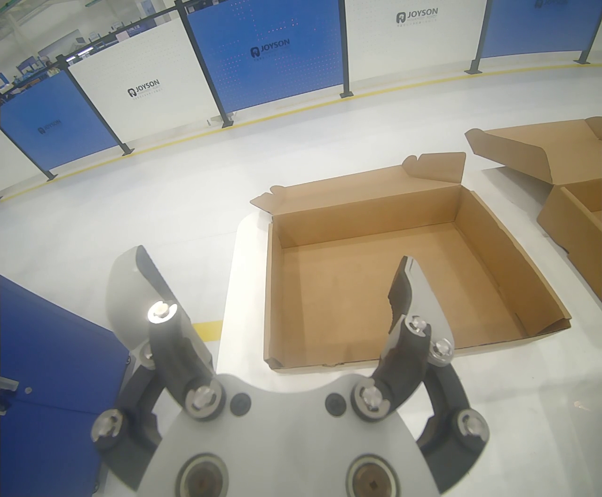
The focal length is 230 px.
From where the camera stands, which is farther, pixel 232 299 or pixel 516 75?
pixel 516 75

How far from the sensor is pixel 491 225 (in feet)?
0.966

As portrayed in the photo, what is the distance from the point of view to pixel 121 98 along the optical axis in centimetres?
257.6

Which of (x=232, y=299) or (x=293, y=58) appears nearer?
(x=232, y=299)

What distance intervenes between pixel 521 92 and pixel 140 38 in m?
3.960

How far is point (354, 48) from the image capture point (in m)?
2.343

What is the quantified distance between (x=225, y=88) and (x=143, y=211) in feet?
5.753

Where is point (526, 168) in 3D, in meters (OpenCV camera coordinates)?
(0.394, -0.133, 0.350)

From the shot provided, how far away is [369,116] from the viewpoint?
2244mm

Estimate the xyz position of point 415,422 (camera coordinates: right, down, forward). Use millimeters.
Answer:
(131, 186, 227)

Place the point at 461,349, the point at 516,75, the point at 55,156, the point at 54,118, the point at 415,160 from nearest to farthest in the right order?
the point at 461,349 < the point at 415,160 < the point at 516,75 < the point at 54,118 < the point at 55,156

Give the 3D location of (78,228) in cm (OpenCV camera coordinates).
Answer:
(-213.4, -19.3, 213.5)

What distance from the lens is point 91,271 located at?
1.671 meters

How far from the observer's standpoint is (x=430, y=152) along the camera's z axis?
1.678 metres

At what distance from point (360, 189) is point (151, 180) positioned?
2.668m

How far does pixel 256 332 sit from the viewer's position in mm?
326

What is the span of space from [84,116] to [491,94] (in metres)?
4.707

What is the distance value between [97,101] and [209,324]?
3233mm

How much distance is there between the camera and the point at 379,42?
2307mm

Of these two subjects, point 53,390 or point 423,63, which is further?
point 423,63

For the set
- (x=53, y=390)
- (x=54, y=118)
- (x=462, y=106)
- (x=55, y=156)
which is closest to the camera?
(x=53, y=390)

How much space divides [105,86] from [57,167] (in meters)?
1.798

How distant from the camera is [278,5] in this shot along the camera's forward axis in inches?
79.36
